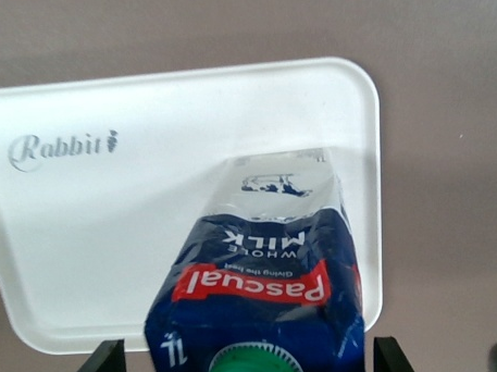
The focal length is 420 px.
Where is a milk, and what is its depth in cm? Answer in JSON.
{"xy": [265, 322], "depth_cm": 11.9}
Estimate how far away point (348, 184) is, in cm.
30.9
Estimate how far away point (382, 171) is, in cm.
31.3
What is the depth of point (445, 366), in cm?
36.3
